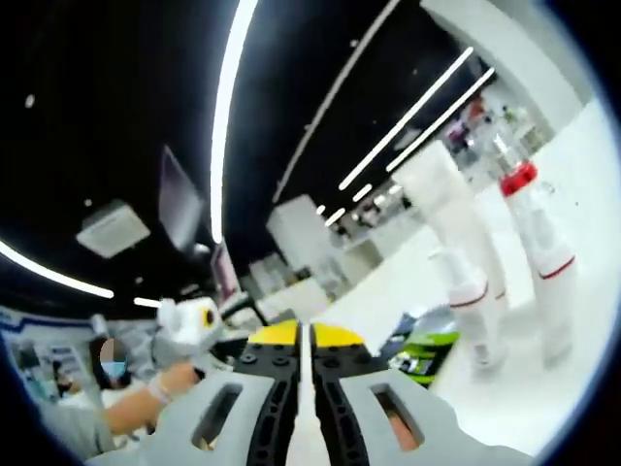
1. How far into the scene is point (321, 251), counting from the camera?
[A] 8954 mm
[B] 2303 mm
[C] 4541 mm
C
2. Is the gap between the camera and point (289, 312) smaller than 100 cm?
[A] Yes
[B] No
B
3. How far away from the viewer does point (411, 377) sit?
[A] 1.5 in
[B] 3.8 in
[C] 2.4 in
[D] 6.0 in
D
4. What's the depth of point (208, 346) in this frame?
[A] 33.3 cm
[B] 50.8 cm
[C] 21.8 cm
C
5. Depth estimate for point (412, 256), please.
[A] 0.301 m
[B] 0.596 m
B
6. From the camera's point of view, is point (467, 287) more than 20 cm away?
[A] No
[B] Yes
A
